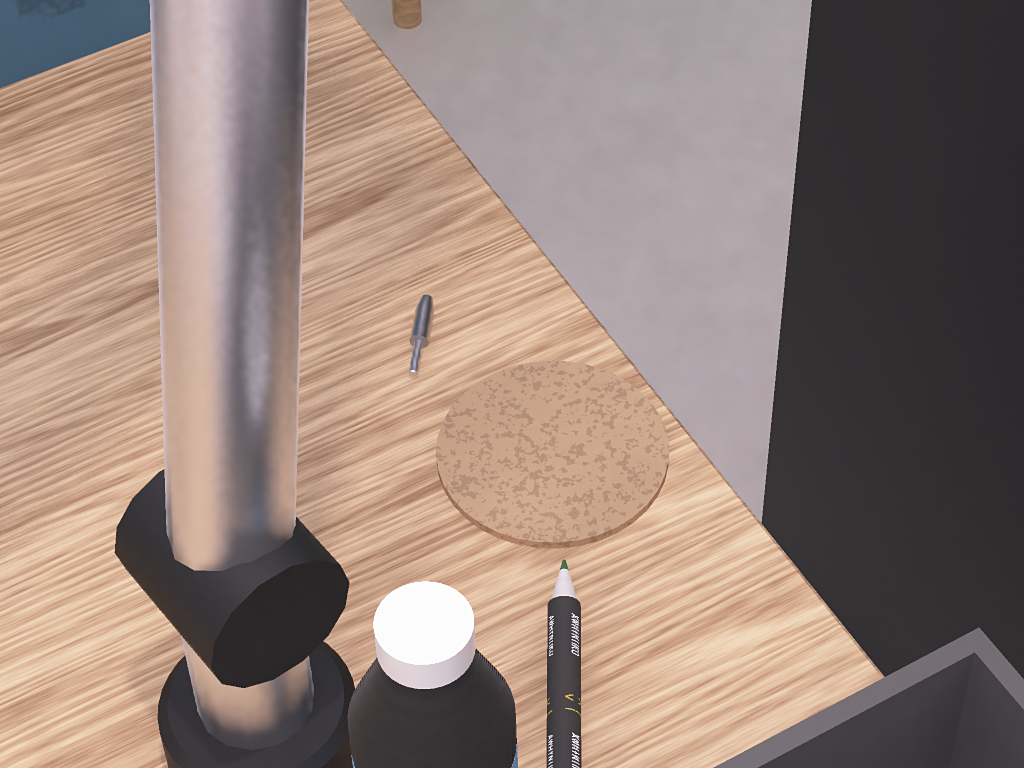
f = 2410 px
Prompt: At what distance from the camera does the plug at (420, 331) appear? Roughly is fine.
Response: 100 cm.

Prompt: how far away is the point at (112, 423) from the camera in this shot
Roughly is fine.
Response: 99 cm.

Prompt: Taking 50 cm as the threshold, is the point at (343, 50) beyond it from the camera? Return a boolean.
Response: True

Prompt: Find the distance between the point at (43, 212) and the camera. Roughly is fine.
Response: 107 cm.

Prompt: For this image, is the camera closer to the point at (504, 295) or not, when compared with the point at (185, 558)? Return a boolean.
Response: False

